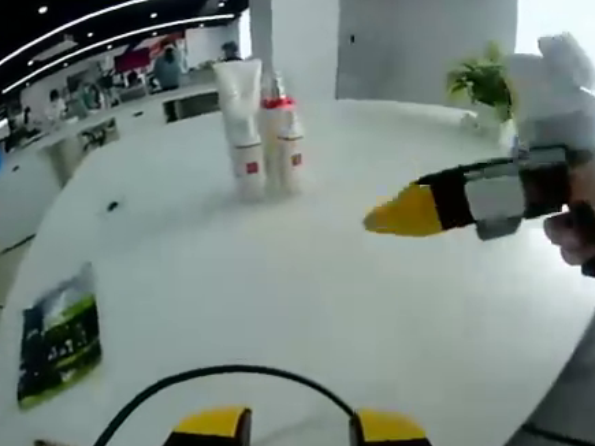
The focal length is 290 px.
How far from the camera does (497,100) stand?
0.77 m

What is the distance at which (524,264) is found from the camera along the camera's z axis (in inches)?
10.84

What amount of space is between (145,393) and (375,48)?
11.036 ft

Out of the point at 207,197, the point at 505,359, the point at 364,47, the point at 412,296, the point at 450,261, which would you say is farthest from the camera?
the point at 364,47

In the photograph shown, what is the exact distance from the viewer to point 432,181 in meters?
0.16

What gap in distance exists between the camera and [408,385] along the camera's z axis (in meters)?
0.17

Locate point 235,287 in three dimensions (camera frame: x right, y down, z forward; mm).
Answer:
(-56, 57, 252)

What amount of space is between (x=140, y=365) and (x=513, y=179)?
0.28 metres

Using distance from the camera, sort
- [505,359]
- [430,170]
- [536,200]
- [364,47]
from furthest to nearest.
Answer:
[364,47] → [430,170] → [505,359] → [536,200]

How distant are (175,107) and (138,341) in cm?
329.1

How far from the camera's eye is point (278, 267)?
275 mm

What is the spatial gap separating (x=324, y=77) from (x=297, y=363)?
2863 mm

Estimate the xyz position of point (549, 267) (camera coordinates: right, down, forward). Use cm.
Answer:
(32.9, 3.8, 27.1)

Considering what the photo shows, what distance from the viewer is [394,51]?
248.5 centimetres

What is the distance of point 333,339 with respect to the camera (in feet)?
0.67

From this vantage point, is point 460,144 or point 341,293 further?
point 460,144

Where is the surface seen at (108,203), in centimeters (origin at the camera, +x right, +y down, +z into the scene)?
(-32.7, -5.0, 43.1)

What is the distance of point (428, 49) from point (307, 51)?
1.12 metres

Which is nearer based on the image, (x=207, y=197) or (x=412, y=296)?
(x=412, y=296)

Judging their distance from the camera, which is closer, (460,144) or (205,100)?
(460,144)

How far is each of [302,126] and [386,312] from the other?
0.62 metres

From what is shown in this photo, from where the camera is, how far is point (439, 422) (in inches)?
5.54

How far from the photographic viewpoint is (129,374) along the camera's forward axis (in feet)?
0.57
